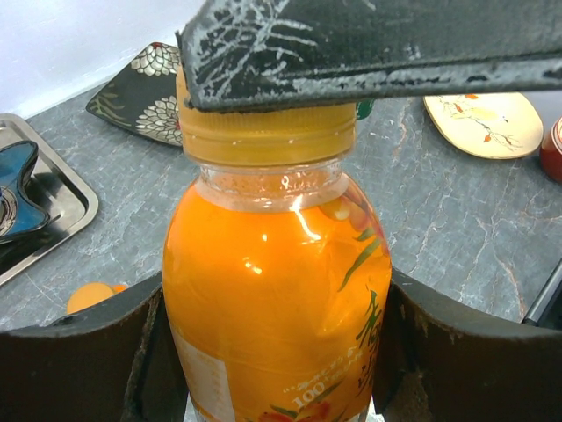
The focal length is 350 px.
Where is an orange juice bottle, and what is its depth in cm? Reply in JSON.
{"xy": [276, 268], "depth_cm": 7.0}
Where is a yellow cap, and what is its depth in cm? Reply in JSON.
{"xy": [297, 135], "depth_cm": 6.8}
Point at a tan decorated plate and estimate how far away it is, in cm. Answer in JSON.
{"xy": [498, 127], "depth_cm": 58.3}
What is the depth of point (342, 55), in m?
0.05
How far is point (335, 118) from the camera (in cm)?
7.1
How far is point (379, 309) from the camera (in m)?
0.08
